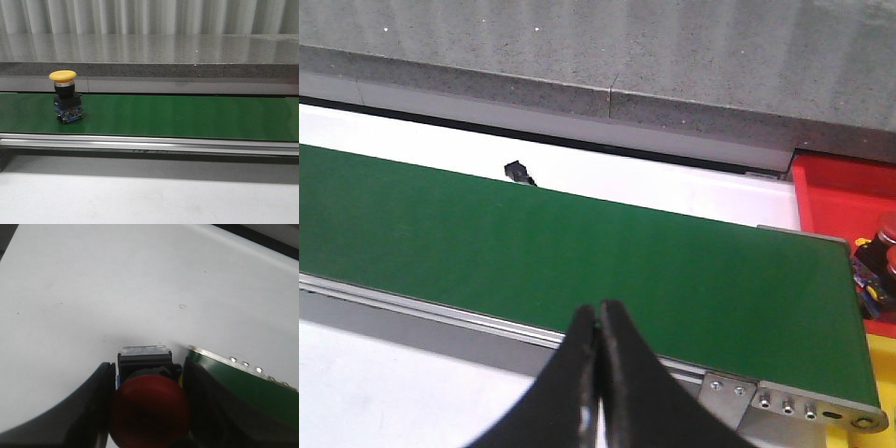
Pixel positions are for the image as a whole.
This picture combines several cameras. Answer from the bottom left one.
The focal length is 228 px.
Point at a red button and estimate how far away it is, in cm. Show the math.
Pixel: (149, 410)
Endpoints: (109, 411), (189, 411)
Span in the image = 189 − 109 = 80 px
Actual span ≈ 3.6 cm
Depth = focal length × actual span ÷ span in the image = 228 × 3.6 ÷ 80 = 10.3 cm
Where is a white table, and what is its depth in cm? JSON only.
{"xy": [93, 293], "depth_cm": 28.9}
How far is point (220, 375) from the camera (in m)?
0.221
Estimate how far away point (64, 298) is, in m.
0.286
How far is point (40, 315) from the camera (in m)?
0.282
